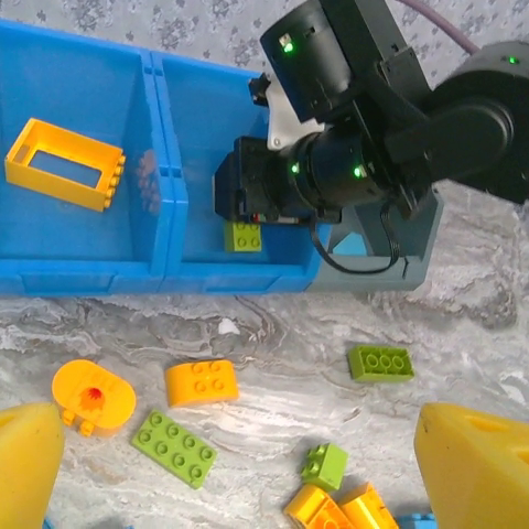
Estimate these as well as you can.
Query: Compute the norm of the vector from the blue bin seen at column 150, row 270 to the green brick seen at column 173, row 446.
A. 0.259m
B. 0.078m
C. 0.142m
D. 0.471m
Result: C
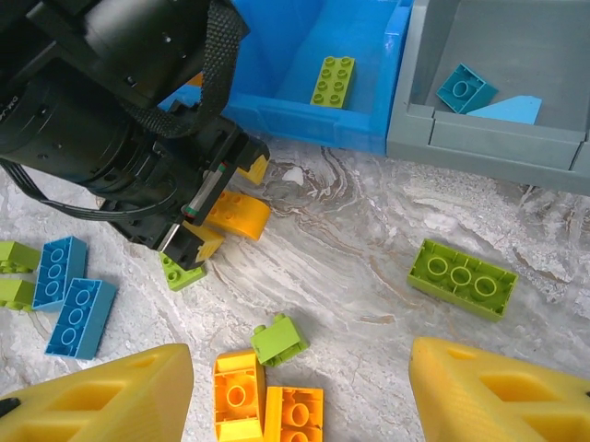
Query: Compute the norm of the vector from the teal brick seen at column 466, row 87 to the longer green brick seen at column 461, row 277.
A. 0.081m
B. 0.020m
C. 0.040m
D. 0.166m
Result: D
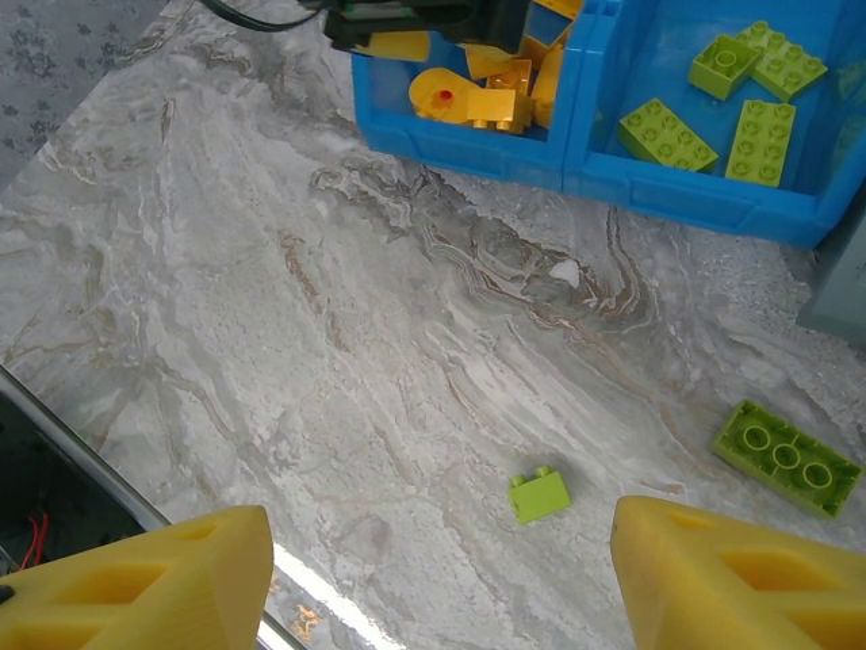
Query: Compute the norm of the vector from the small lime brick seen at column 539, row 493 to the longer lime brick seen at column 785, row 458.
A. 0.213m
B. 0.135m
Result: B
